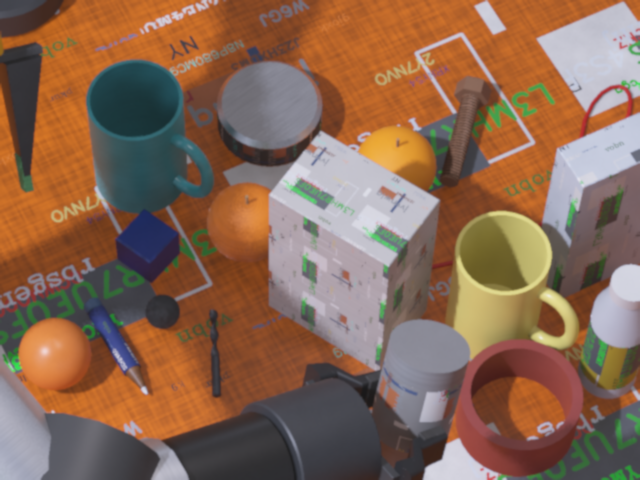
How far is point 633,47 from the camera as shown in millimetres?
1918

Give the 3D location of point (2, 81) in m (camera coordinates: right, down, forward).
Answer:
(-0.217, -0.108, 1.568)

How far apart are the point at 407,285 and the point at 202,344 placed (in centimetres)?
18.1

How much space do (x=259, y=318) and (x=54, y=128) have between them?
0.242 metres

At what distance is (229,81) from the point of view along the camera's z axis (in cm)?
185.1

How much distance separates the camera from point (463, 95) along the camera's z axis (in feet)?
6.138

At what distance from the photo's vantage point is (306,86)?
1850 mm

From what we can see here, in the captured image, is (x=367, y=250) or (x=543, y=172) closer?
(x=367, y=250)

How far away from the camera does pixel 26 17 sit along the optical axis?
74.49 inches

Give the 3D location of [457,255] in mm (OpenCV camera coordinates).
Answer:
(101, 11, 1688)

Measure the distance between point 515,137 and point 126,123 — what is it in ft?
1.039

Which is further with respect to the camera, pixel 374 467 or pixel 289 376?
pixel 289 376

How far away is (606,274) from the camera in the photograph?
1799 mm

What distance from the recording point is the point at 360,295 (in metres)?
1.678

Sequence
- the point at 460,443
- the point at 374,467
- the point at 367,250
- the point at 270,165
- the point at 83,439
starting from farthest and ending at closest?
the point at 270,165 → the point at 460,443 → the point at 367,250 → the point at 374,467 → the point at 83,439

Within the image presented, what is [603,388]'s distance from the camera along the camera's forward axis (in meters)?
1.741

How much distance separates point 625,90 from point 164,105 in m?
0.385
